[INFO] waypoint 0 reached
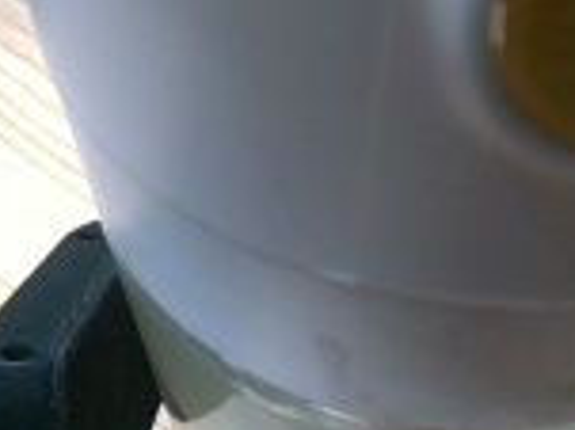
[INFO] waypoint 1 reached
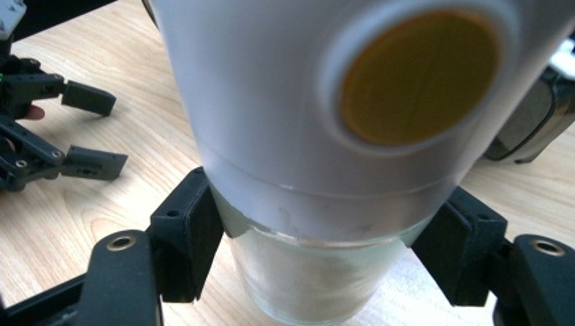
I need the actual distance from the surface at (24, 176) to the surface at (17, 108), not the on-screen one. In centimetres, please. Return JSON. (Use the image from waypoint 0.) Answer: {"answer_cm": 1.9}
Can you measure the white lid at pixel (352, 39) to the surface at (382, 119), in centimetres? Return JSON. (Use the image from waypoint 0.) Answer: {"answer_cm": 0.4}
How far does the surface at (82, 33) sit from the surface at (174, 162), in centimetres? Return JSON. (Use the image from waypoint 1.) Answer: {"answer_cm": 28.3}
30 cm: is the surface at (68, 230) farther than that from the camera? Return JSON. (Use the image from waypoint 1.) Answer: {"answer": false}
